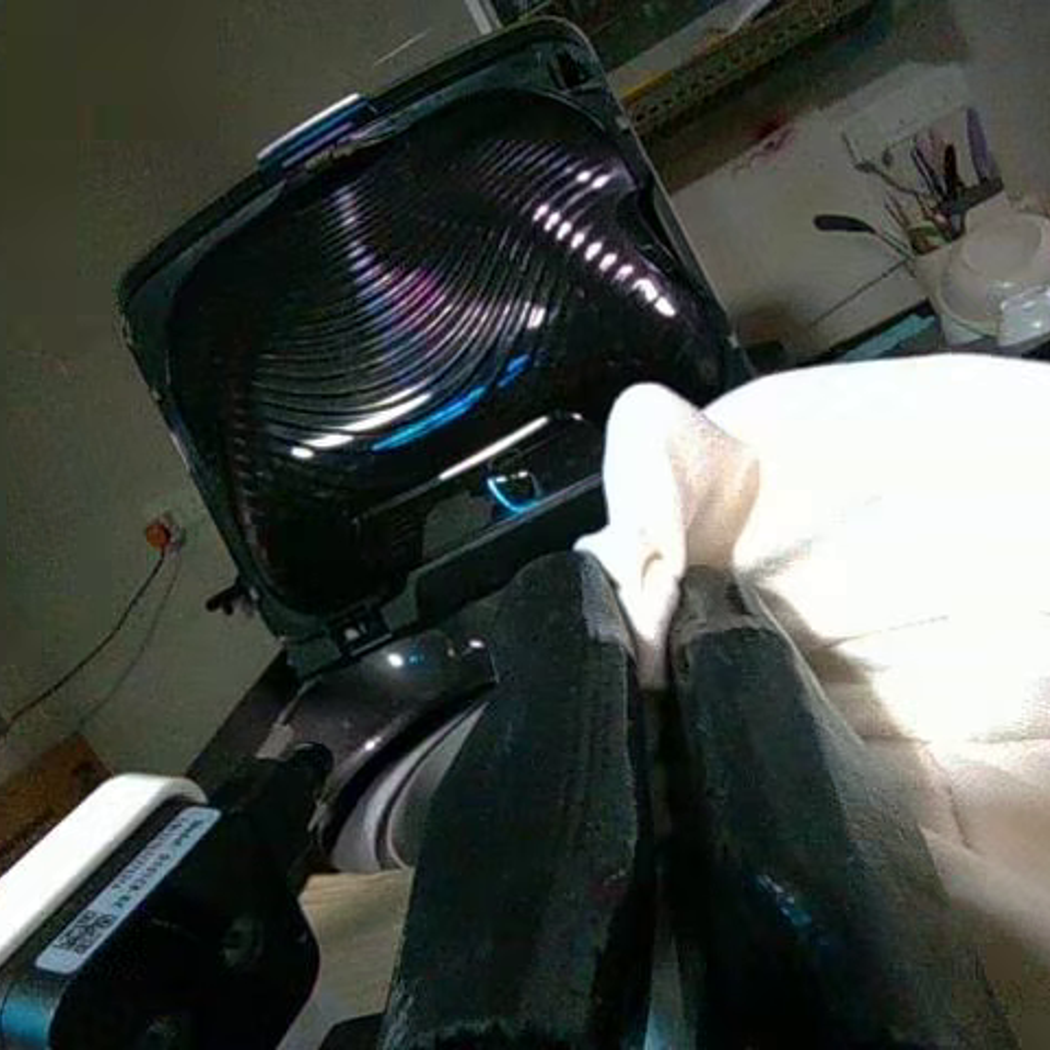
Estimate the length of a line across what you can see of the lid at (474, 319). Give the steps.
True span ≈ 44.6 cm
Edge pixels: (187, 459), (675, 222)
Span in the image = √((675 − 187)² + (459 − 222)²) = 543 px
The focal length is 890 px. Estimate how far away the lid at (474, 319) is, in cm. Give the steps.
Depth = focal length × true span / span in the image = 890 × 44.6 / 543 = 73.1 cm
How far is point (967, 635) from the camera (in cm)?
9.8
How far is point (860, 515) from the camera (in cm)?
9.7
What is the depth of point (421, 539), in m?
0.728
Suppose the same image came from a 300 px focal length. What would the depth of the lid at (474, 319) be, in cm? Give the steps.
Depth = focal length × true span / span in the image = 300 × 44.6 / 543 = 24.6 cm
